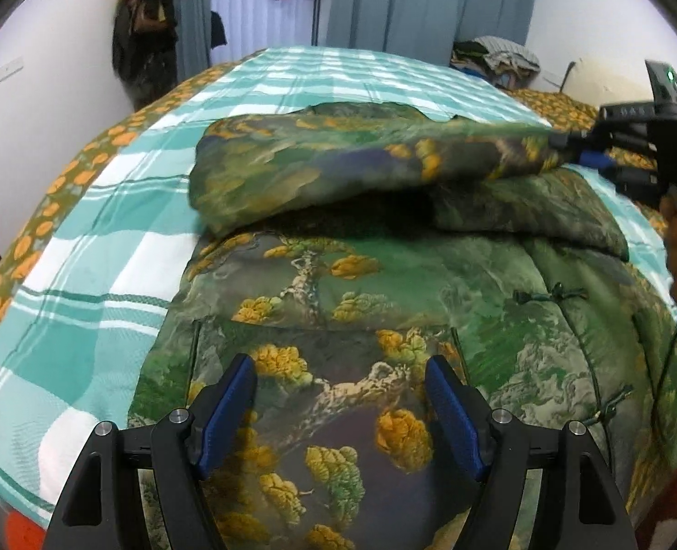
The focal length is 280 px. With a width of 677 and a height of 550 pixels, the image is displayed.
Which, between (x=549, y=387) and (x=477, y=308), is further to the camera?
(x=477, y=308)

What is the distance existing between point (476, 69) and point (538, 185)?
96.01 inches

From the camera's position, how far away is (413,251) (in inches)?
7.10

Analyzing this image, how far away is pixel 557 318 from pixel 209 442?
0.196 m

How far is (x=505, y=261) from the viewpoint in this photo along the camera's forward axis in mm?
177

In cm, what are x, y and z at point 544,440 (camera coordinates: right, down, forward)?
(6.3, 5.0, 5.9)

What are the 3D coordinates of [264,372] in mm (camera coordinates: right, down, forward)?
(-34, 44, 121)

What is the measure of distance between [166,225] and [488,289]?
25.8 cm

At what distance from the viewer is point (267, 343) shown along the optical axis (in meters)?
0.131

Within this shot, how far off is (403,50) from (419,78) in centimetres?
147.3

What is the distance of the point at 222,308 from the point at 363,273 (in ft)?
0.267

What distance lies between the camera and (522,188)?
0.233 meters

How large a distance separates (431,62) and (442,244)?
8.074ft

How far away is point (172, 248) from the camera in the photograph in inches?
7.83

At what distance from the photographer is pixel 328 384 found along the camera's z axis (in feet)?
0.392

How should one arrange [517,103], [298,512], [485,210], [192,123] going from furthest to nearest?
[517,103] → [192,123] → [485,210] → [298,512]

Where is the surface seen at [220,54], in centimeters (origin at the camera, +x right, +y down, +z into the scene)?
(-129.2, -242.9, 222.1)

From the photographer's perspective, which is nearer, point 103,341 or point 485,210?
point 103,341

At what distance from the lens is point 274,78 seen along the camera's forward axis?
23.66 inches

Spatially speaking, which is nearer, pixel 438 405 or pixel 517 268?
pixel 438 405

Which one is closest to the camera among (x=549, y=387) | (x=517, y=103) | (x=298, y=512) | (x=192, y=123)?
(x=298, y=512)

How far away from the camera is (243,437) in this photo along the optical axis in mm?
101

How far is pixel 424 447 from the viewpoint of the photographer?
0.333ft
